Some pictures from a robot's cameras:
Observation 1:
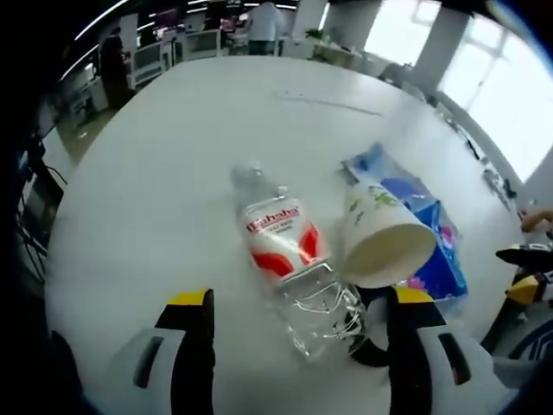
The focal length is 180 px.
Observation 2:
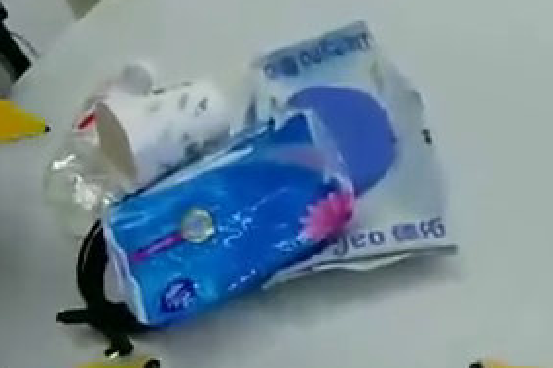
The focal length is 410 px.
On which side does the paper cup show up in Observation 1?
right
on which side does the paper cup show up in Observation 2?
left
